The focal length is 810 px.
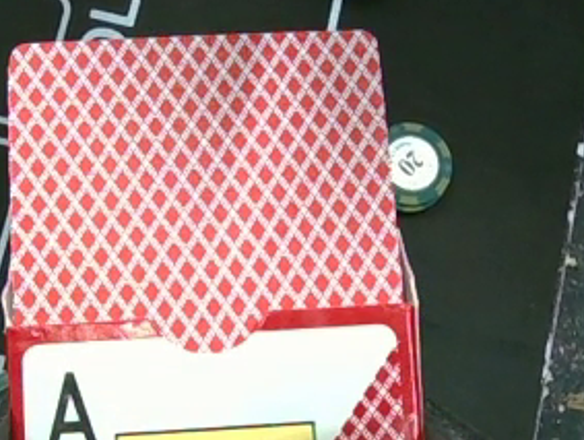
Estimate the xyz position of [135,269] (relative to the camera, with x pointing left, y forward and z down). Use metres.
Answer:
(0.025, 0.128, 0.008)

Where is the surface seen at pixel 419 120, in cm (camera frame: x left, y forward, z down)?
(-6.1, 40.7, -4.7)

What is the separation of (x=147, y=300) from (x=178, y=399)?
1.6 centimetres

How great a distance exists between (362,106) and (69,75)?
0.05m

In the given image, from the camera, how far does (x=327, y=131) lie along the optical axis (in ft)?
0.46

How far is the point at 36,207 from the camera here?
0.424 ft

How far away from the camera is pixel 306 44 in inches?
5.63

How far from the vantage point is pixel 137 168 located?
133mm

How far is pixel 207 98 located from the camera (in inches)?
5.43

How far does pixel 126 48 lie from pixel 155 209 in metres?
0.03

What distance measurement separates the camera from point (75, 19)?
0.40 m

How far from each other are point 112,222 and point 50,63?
3.0cm

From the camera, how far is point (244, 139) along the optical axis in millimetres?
137

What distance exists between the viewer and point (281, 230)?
5.22 inches

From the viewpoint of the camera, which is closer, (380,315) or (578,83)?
(380,315)

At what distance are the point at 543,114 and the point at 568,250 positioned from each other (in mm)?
69

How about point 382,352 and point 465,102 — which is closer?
point 382,352

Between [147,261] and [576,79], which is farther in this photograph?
[576,79]

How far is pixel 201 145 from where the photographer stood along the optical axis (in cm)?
13.5

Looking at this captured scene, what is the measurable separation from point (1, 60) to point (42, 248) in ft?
0.94

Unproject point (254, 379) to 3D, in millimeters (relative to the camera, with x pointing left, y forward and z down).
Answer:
(6, 124, 25)
